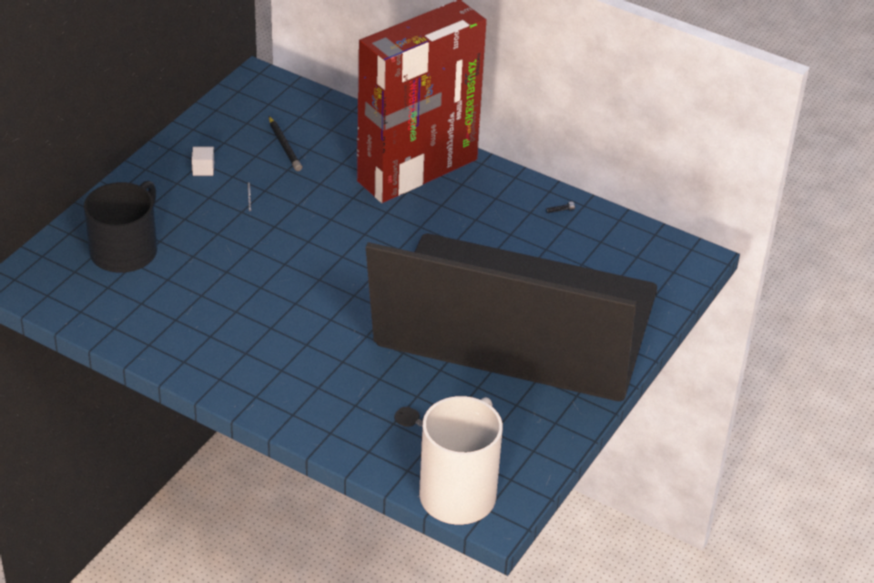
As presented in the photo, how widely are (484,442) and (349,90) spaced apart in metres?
0.835

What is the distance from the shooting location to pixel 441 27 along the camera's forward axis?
7.694 ft

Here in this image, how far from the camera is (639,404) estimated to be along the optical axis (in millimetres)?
2786

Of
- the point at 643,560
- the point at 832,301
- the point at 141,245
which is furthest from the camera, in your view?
the point at 832,301

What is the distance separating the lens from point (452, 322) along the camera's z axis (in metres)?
2.158

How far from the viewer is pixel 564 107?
2.522 metres

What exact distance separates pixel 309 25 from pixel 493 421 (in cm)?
89.1

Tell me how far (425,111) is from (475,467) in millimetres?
590

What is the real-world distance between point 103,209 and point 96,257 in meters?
0.068

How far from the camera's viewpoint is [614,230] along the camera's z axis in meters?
2.422

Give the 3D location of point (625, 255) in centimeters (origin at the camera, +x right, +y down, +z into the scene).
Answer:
(24.5, -4.7, 238.7)

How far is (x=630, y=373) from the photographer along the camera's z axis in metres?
2.212

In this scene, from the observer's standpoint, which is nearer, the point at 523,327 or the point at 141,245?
the point at 523,327

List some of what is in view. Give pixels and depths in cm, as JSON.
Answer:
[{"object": "box", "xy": [420, 99], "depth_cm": 237.2}, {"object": "cube", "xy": [203, 161], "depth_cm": 245.8}]

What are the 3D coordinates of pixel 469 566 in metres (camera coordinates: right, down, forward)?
(0.050, 0.427, 2.865)

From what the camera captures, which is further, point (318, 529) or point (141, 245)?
point (318, 529)

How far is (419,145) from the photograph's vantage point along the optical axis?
2424 millimetres

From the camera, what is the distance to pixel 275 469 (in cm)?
299.6
